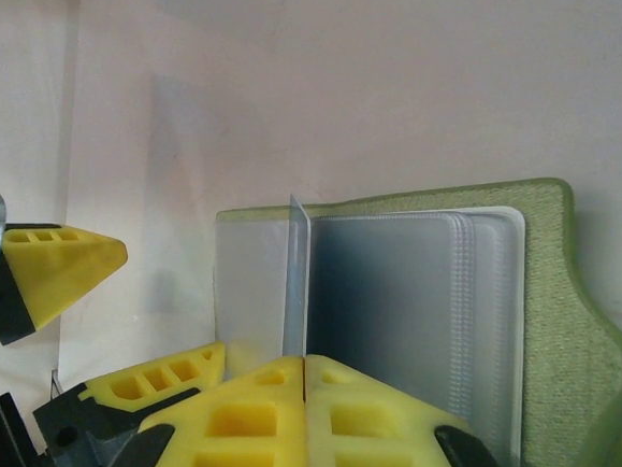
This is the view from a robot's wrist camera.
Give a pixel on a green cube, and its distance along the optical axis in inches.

Not found.

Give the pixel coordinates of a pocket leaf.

(x=295, y=283)

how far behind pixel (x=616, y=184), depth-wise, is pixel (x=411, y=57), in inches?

1.5 in.

